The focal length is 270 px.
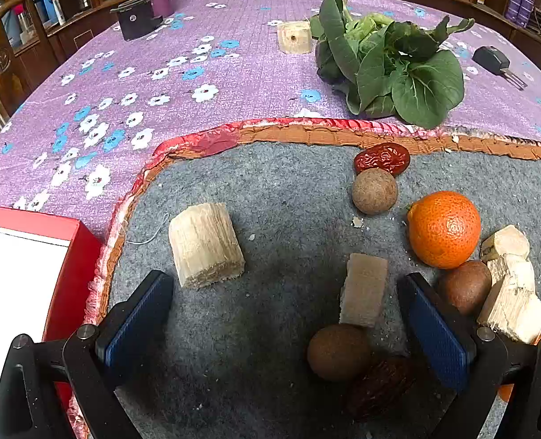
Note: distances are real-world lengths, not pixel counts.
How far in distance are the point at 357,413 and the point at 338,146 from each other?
0.427ft

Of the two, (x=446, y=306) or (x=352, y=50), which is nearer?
(x=446, y=306)

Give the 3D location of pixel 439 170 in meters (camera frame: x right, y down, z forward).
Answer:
(0.101, -0.028, 0.139)

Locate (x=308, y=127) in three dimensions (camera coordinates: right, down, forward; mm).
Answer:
(22, -53, 151)

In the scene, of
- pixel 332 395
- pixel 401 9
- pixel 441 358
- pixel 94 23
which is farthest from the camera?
pixel 94 23

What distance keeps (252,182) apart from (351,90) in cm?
9.3

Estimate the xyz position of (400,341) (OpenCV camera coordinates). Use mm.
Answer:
(53, 52, 97)

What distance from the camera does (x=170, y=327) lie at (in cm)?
10.4

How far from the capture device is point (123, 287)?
112mm

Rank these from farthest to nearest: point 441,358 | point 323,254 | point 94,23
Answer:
point 94,23
point 323,254
point 441,358

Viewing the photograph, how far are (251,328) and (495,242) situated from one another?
0.122 metres

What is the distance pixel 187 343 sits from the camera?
0.330ft

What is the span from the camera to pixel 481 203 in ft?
0.417

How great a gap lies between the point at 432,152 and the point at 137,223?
0.574 ft

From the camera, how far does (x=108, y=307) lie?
4.20 inches

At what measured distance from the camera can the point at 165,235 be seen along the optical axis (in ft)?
0.409

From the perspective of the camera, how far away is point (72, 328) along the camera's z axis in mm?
93

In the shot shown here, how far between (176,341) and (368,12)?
49.3 cm

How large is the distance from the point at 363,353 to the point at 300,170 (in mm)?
92

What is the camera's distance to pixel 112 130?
18.8 cm

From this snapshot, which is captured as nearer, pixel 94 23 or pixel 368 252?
pixel 368 252

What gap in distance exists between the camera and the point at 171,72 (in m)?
0.231

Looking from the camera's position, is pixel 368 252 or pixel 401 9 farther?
pixel 401 9
